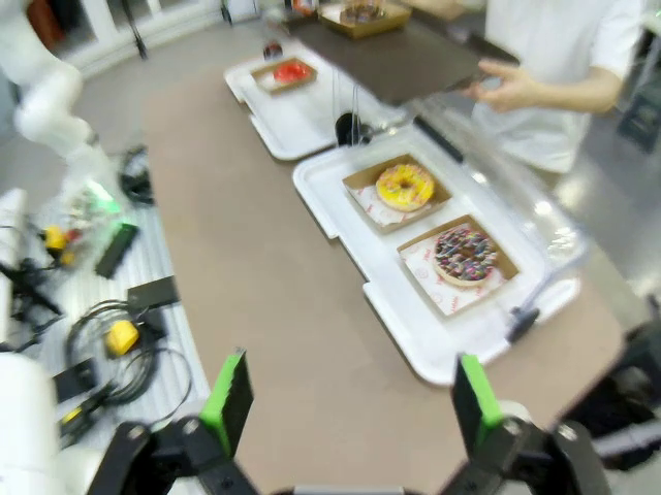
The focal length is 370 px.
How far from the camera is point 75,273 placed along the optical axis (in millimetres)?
788

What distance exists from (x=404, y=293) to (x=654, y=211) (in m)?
2.18

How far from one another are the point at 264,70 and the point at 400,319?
29.87 inches

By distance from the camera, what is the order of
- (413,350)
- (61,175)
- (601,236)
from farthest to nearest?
1. (61,175)
2. (601,236)
3. (413,350)

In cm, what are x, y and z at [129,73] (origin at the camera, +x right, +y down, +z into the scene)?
(-199.4, -180.9, 301.7)

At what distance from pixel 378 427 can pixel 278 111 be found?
691mm

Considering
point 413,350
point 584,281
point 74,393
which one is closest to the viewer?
point 413,350

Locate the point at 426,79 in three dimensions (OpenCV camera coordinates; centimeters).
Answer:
(14.0, -26.2, 50.2)

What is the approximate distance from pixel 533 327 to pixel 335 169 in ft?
1.42

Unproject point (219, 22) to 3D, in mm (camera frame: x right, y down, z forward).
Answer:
(-1259, -2634, 3502)

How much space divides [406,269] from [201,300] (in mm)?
318

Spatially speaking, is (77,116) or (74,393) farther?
(77,116)

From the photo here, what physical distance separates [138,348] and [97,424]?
0.18m

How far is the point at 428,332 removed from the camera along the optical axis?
0.49m

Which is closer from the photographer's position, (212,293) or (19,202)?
(212,293)

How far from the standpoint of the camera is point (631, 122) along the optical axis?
2084 mm

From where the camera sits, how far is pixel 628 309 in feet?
4.58

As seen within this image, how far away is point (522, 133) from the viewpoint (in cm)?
77.6

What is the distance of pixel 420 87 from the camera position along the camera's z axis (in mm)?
492

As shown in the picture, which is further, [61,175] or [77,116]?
[77,116]

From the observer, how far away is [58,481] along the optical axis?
24.4 centimetres

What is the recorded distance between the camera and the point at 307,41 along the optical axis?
62.2 cm

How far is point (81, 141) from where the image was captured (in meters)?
0.74
